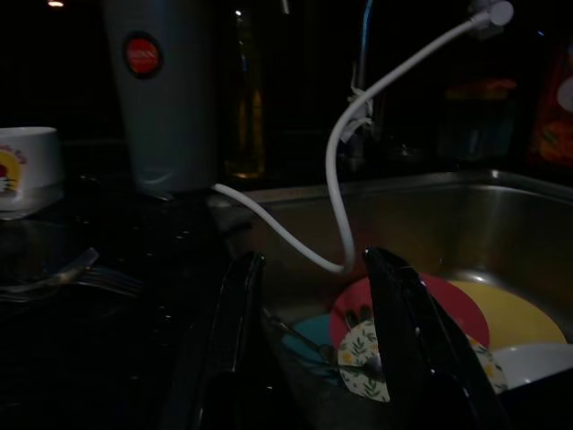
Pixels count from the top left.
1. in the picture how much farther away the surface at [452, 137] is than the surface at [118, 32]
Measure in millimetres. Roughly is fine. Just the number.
266
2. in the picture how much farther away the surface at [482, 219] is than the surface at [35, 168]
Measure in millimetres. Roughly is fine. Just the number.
228
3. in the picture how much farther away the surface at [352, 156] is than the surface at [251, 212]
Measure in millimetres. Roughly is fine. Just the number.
112
